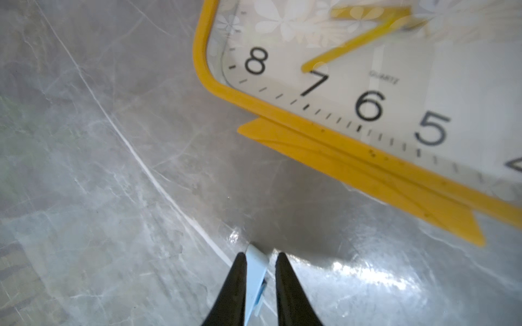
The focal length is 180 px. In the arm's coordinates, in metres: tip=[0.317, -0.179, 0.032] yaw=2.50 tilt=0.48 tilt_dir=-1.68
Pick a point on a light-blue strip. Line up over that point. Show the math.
Light-blue strip: pixel (255, 279)
Where the gripper would land: (269, 242)
Offset right in the image ≈ -0.008 m
Offset up in the image ≈ -0.021 m
Image right, in the arm's axes = (cos(yaw), sin(yaw)) = (cos(2.50), sin(2.50)) = (-0.801, 0.598)
Image up, in the arm's axes = (-sin(yaw), cos(yaw)) = (-0.598, -0.801)
Move = offset right · image right + offset up · image up = -0.008 · (-0.801, 0.598) + (-0.021) · (-0.598, -0.801) = (0.019, 0.012) m
New position = tip + move = (0.317, -0.179) + (0.019, 0.012) = (0.336, -0.167) m
Distance to move = √(0.019² + 0.012²) = 0.022 m
Already lined up (within 0.02 m)? 0.022 ≥ 0.02, so no
